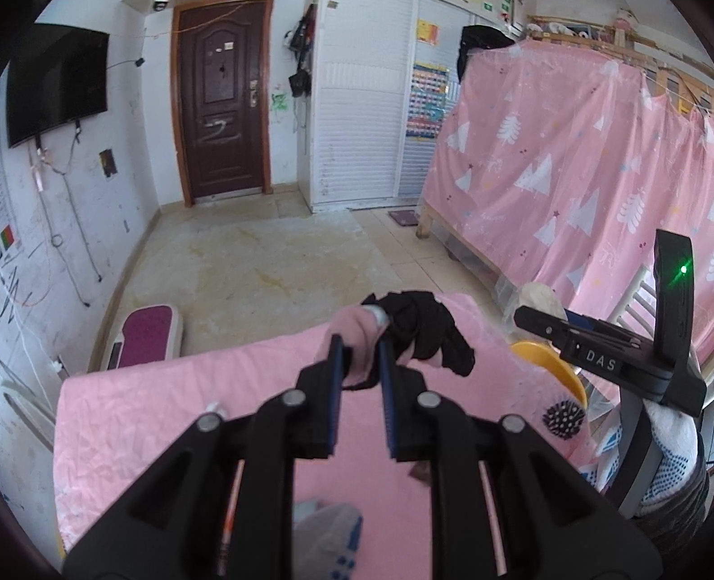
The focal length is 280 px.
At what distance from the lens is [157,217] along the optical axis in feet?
6.670

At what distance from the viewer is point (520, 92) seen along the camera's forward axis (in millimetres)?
986

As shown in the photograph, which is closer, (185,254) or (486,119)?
(486,119)

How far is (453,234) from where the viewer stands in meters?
1.625

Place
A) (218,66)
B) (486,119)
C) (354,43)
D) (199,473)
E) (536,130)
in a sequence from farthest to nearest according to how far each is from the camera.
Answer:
(218,66) → (354,43) → (486,119) → (536,130) → (199,473)

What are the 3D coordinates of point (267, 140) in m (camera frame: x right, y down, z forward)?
(-0.823, -1.351, 2.164)

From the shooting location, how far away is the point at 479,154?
4.305 feet

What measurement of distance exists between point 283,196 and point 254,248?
2.955ft

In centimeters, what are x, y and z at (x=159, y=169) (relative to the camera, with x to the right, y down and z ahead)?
(-183.6, -109.2, 190.4)

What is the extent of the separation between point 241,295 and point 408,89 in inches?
75.83

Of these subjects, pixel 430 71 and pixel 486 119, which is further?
pixel 430 71

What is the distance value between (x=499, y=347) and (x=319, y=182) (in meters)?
2.034

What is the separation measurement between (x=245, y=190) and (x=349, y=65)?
1.530 m

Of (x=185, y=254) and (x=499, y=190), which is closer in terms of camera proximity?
(x=499, y=190)

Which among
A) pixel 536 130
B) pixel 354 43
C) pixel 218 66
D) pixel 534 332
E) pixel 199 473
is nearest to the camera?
pixel 199 473

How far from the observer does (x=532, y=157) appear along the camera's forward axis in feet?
3.434

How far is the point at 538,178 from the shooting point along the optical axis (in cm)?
104.4

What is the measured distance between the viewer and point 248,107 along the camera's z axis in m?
1.939

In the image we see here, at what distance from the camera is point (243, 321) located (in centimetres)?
129.3

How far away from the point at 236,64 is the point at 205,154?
891 millimetres

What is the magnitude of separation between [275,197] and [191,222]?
2.716 ft

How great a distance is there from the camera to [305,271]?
162.1cm

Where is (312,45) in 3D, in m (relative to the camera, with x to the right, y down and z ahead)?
(-0.318, -1.677, 1.328)
